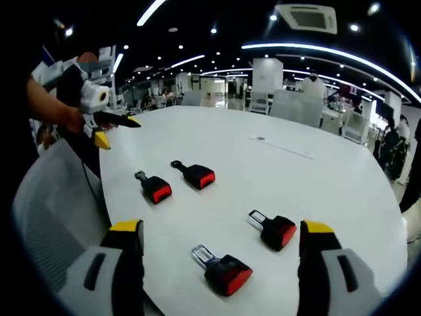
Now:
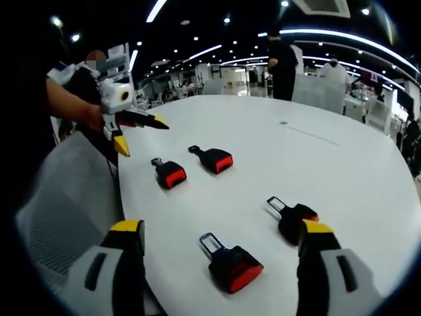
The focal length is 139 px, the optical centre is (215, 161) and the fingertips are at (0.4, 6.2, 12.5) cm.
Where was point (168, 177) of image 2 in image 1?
[155, 192]
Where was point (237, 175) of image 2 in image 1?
[219, 190]
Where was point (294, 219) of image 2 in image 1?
[275, 229]
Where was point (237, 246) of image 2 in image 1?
[227, 255]
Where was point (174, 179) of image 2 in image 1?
[161, 194]
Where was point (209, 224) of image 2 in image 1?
[197, 237]
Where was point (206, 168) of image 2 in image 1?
[190, 183]
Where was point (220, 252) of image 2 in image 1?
[212, 261]
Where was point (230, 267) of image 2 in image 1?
[224, 273]
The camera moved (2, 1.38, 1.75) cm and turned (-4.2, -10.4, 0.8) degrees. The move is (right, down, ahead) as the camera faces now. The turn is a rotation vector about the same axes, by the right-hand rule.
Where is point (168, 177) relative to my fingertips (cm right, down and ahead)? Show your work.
Match in image 1: (155, 192)
Lens distortion: too large to triangulate
Estimated depth ≈ 25.9 cm
Right of the camera ≈ -9.1 cm
Down from the camera ≈ 3.1 cm
From the fingertips = (right, down, depth) − fingertips = (-9.1, 3.1, 25.9) − (0.4, 6.2, 12.5) = (-9.5, -3.1, 13.4) cm
Would closing now pinch that exact spot? no
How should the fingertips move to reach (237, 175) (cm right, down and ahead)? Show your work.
Match in image 1: (219, 190)
Lens distortion: small
With the camera's turn undone = (219, 190) rotated by (4.2, 10.4, -0.8) degrees = (245, 180)
Shift in x = 245 − 237 = 8 px, too small to triangulate
Estimated depth ≈ 28.3 cm
Right of the camera = (x − centre x) × depth / focal length = (237 − 215) × 28.3 / 139 = 4.5 cm
Down from the camera = (y − centre y) × depth / focal length = (175 − 161) × 28.3 / 139 = 2.9 cm
From the fingertips = (right, down, depth) − fingertips = (4.5, 2.9, 28.3) − (0.4, 6.2, 12.5) = (4.1, -3.3, 15.8) cm
Would closing now pinch that exact spot? no
